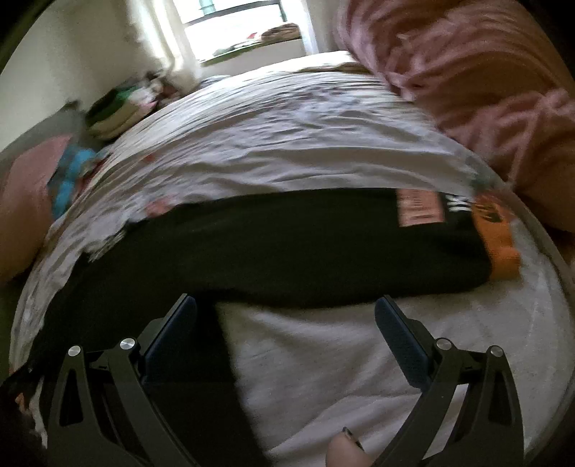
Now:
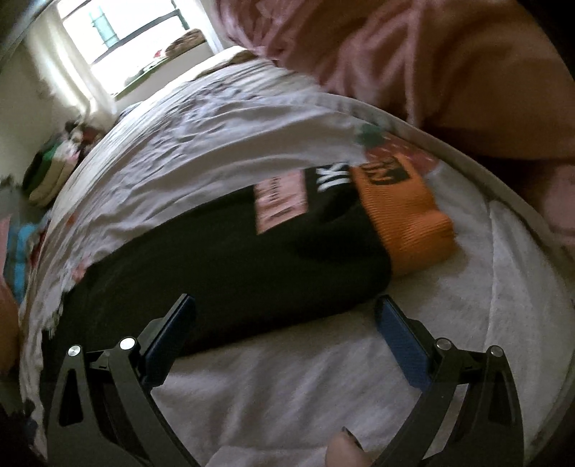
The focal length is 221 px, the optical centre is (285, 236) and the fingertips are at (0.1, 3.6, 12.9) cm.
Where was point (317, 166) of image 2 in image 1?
[446, 193]
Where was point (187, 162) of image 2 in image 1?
[323, 147]
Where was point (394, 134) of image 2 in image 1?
[493, 188]
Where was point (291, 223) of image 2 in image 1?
[432, 226]
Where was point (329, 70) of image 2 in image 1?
[455, 121]
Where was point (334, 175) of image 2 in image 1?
[461, 203]
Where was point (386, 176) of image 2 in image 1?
[488, 216]
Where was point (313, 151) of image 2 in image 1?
[437, 179]
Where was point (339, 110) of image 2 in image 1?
[458, 156]
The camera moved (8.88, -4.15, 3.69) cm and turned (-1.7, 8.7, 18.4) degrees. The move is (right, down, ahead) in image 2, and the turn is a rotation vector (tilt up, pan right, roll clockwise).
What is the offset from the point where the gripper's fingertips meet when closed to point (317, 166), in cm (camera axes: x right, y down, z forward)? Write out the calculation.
Match in image 1: (446, 193)
Lens distortion: too large to triangulate
Estimated depth ≈ 16.3 cm
Right of the camera ≈ 2.5 cm
Down from the camera ≈ -5.4 cm
Offset = (right, down, depth) - fingertips = (2.5, -5.4, 16.3) - (0.1, 3.6, 12.9) = (2.4, -9.0, 3.4) cm
Is that point where the fingertips would close? no
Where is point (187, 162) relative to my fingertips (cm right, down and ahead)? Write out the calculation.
Match in image 1: (323, 147)
Lens distortion: too large to triangulate
Estimated depth ≈ 24.4 cm
Right of the camera ≈ -12.2 cm
Down from the camera ≈ -9.2 cm
Offset = (right, down, depth) - fingertips = (-12.2, -9.2, 24.4) - (0.1, 3.6, 12.9) = (-12.3, -12.8, 11.5) cm
Is that point where the fingertips would close? no
